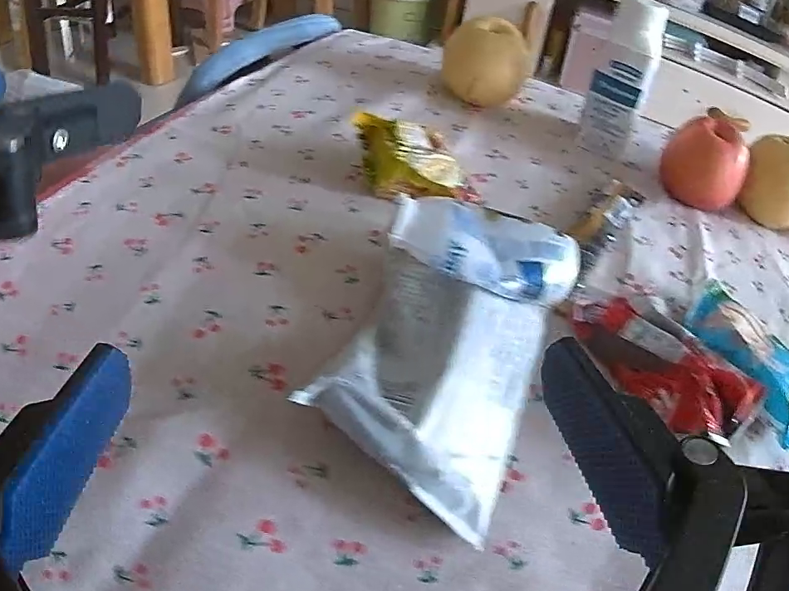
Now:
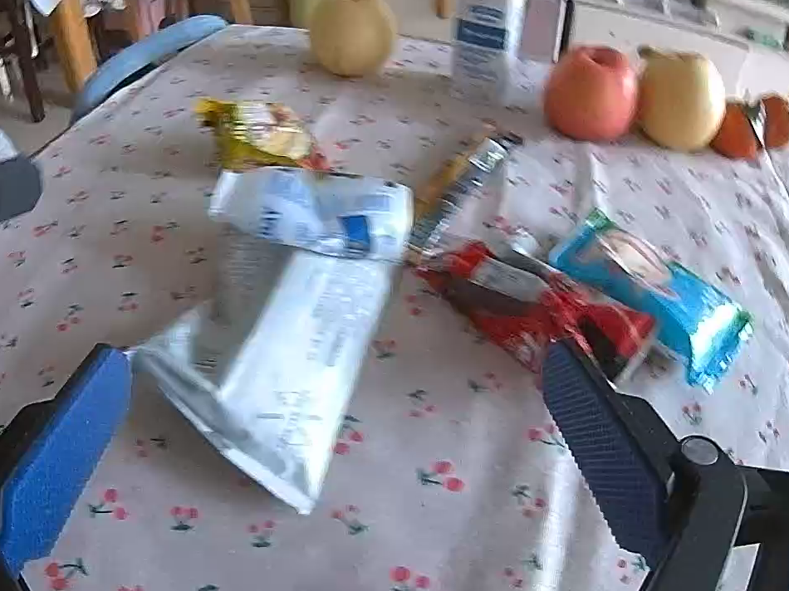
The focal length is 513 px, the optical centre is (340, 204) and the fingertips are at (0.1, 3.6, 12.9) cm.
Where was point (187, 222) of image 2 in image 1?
[335, 237]
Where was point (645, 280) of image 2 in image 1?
[758, 351]
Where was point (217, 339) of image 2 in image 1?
[392, 371]
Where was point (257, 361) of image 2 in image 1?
[450, 400]
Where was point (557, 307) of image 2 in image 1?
[698, 370]
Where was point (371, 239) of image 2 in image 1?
[543, 286]
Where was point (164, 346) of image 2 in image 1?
[358, 378]
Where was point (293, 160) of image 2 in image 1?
[449, 190]
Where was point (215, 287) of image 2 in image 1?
[377, 313]
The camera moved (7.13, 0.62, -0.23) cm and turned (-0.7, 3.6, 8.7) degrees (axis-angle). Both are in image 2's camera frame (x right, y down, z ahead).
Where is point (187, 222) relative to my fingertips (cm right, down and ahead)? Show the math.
Match in image 1: (335, 237)
Lens distortion: small
With the camera's turn undone = (335, 237) rotated by (0.7, -3.6, -8.7) degrees = (307, 234)
Parallax in x = 307 - 187 = 120 px
Pixels from centre = 307 - 340 = -33 px
Depth = (focal length × move right - pixels from centre × move ahead) / parallax = (513 × 7.13 - (-33) × (-0.23)) / 120 = (3657.69 - 7.59) / 120 = 3650.1 / 120 = 30.4 cm
Right of the camera ≈ -9.3 cm
Down from the camera ≈ 1.1 cm
From the fingertips = (right, down, depth) - fingertips = (-9.3, 1.1, 30.4) - (0.1, 3.6, 12.9) = (-9.4, -2.5, 17.5) cm
Between the fingers? no
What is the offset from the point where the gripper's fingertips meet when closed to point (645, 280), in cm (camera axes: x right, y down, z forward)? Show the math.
Match in image 1: (758, 351)
Lens distortion: too large to triangulate
Depth ≈ 21.0 cm
Right of the camera ≈ 14.5 cm
Down from the camera ≈ 3.6 cm
From the fingertips = (right, down, depth) - fingertips = (14.5, 3.6, 21.0) - (0.1, 3.6, 12.9) = (14.4, 0.0, 8.1) cm
Between the fingers? no
